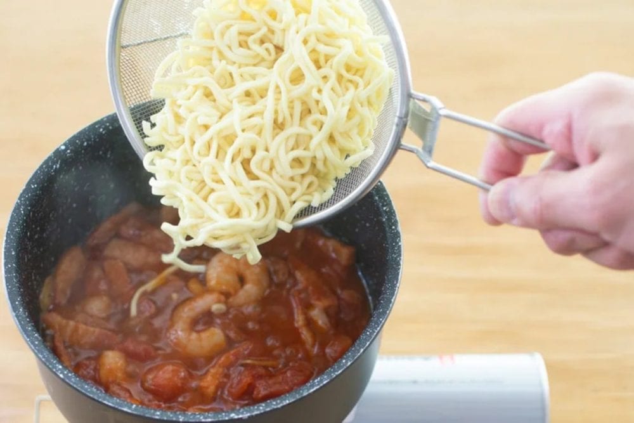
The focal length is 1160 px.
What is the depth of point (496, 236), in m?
0.752
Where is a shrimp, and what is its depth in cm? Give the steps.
Position in the image: (187, 331)
Opposite edges: (195, 356), (196, 297)
Span in the image = √((196 - 195)² + (356 - 297)²) = 59 px
Actual span ≈ 3.2 cm
Depth = focal length · actual span / span in the image = 1160 · 3.2 / 59 = 62.9 cm
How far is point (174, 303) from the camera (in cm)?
64.9
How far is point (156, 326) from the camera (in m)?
0.638
